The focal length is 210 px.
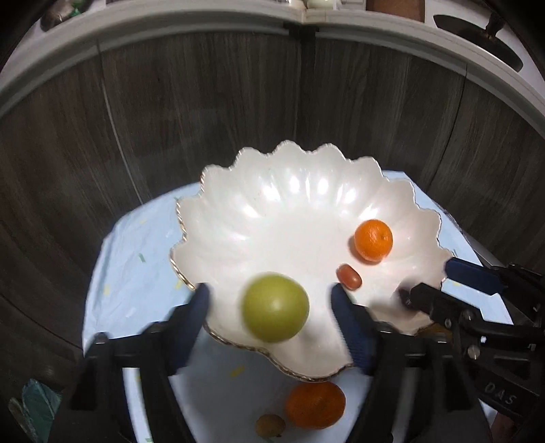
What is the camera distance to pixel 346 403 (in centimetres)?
12.6

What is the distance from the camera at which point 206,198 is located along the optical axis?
215 mm

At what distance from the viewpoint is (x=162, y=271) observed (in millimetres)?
209

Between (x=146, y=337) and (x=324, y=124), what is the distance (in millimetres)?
541

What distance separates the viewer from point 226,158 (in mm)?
425

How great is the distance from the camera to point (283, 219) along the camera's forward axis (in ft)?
0.858

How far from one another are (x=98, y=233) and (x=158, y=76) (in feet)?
0.925

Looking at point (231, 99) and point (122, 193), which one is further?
point (231, 99)

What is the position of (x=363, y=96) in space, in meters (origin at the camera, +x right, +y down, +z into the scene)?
(0.202, -0.290, 0.350)

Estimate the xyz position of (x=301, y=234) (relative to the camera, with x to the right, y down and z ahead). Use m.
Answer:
(0.038, 0.003, 0.248)

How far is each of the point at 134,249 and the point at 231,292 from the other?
0.489 feet

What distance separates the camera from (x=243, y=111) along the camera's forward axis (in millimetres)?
383

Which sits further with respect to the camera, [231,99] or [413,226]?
[231,99]

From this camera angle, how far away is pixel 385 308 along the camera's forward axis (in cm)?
17.3

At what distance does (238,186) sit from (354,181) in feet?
0.521

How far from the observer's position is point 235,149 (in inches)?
16.91
